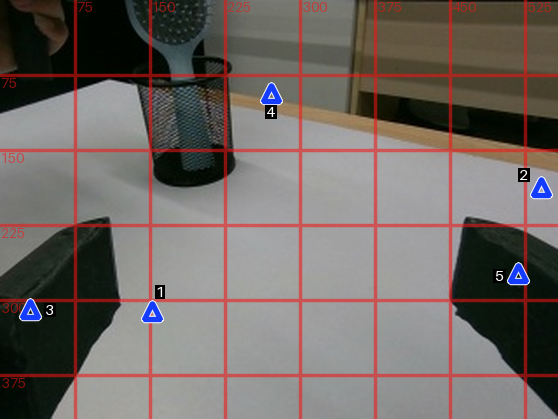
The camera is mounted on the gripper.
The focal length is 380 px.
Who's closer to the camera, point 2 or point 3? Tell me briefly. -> Should be point 3.
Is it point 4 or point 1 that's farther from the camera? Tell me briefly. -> I'd go with point 4.
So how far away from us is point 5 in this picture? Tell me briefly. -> Approximately 8.2 cm.
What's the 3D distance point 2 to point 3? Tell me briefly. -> Around 38.2 cm.
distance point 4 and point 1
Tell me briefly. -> Straight line: 159.3 cm.
